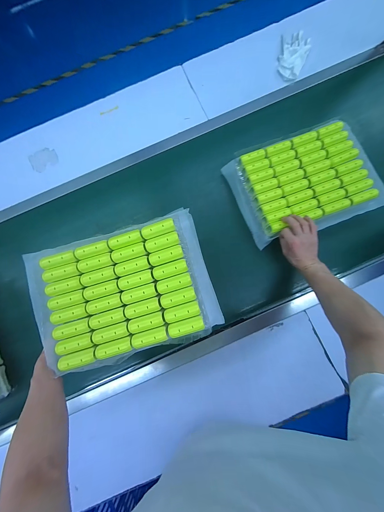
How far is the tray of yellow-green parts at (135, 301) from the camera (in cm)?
45.0
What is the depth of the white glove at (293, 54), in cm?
70.0
